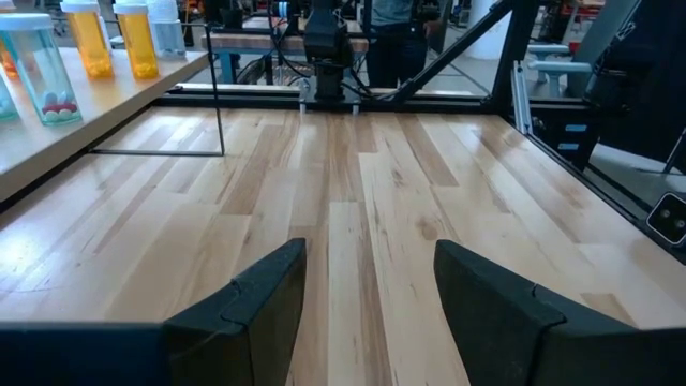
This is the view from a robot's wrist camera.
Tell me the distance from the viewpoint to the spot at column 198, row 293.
approx. 29.3 cm
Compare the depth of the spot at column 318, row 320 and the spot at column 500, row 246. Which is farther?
the spot at column 500, row 246
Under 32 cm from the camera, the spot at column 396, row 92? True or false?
false
